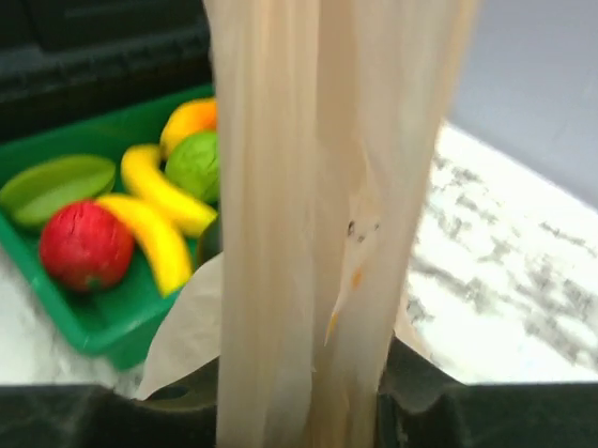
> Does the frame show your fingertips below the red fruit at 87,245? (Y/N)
Y.
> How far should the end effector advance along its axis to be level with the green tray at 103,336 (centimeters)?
4.8
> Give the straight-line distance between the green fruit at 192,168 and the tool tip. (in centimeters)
28.7
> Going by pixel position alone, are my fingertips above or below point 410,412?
Above.
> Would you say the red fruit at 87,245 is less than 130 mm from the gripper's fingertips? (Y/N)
N.
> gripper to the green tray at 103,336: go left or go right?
left
